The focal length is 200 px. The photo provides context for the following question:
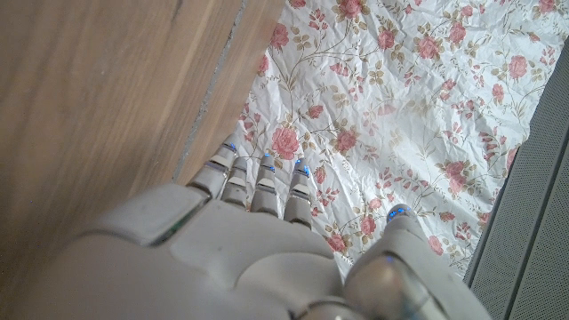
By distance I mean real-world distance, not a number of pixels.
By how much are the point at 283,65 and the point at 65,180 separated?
0.511m

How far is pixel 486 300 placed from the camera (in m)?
1.082

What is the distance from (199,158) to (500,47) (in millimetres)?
856

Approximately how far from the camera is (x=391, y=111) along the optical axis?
57.0cm

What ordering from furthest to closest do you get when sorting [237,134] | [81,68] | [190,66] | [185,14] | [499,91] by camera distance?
1. [499,91]
2. [237,134]
3. [190,66]
4. [185,14]
5. [81,68]

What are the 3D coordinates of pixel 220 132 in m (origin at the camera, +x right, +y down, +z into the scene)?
(-0.137, -0.065, 0.402)

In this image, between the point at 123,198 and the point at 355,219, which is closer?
the point at 123,198

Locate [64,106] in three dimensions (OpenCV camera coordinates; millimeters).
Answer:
(-114, -29, 102)

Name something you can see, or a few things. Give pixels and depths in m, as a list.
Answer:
- floral curtain (427, 89): 0.562 m

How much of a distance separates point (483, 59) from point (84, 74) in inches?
33.48

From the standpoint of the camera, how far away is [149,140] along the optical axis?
7.21 inches

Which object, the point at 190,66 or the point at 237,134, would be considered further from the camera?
the point at 237,134

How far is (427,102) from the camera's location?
1.861 ft

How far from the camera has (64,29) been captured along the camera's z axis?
0.090 metres

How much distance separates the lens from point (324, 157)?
1.845 feet

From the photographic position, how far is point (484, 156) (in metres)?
0.594

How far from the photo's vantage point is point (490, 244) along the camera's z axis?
1.155 meters

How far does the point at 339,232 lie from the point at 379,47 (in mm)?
488
